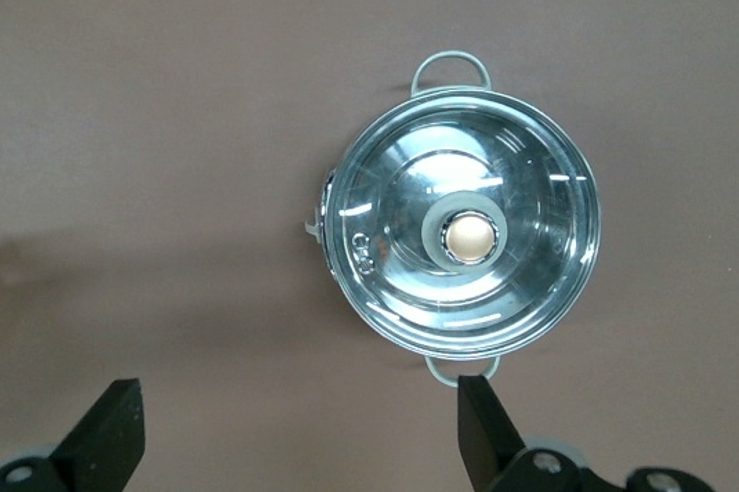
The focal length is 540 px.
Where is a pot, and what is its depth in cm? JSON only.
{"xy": [464, 224], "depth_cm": 41.7}
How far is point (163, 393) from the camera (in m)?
0.645
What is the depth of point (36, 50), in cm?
62.6
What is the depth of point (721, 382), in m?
0.592
